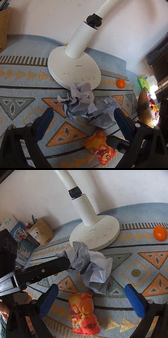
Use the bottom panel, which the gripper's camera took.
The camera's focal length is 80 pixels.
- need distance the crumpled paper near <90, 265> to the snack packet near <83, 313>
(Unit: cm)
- 7.7 cm
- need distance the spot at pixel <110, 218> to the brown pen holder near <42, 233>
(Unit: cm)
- 28.6 cm
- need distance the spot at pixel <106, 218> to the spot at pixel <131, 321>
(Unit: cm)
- 26.4 cm
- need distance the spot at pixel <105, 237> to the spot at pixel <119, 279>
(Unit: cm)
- 10.1 cm
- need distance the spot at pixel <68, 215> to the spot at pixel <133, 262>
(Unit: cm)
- 30.5 cm
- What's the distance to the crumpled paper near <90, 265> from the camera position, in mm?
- 123 mm
